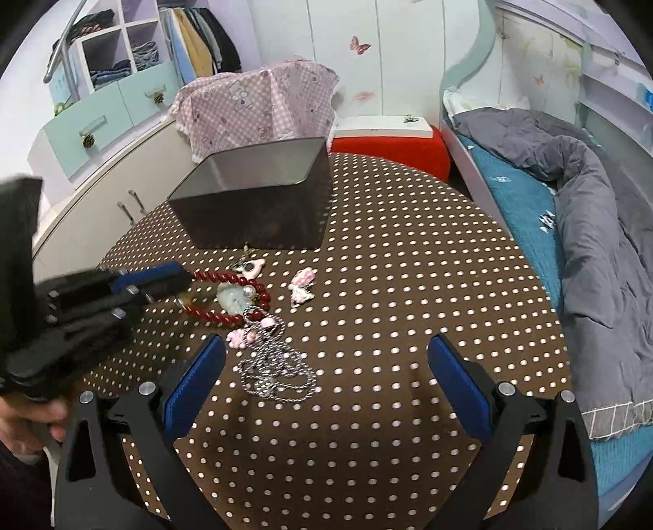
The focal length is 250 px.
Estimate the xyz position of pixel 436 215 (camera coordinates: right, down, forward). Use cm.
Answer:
(11.1, -5.0, 23.2)

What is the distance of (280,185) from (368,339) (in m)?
0.125

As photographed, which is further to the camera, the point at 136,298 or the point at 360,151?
the point at 360,151

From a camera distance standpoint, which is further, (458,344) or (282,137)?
(282,137)

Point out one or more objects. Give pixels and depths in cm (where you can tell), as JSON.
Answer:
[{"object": "pale jade pendant", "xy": [232, 300], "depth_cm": 19.1}, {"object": "grey duvet", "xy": [592, 204]}, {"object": "red bead bracelet", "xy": [229, 279]}, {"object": "pink checked cloth", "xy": [261, 106], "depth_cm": 81.3}, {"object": "silver chain", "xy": [276, 373]}, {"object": "brown polka-dot table", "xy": [388, 285], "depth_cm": 18.8}]

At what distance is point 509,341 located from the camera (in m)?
0.140

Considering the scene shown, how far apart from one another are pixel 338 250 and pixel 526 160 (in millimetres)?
1043

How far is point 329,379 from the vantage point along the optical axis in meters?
0.148

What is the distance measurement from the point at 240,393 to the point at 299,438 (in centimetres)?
5.0

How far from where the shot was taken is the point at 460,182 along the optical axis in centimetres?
140.5

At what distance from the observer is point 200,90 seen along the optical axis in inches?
31.23

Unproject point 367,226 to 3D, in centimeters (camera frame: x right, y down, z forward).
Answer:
(4.0, -3.7, 23.4)

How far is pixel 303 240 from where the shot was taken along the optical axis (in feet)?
0.713

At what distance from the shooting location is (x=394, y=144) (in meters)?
1.220

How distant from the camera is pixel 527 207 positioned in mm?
629

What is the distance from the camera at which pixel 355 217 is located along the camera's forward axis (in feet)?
0.805

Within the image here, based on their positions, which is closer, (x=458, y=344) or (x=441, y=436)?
(x=441, y=436)

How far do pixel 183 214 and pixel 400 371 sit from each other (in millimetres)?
230
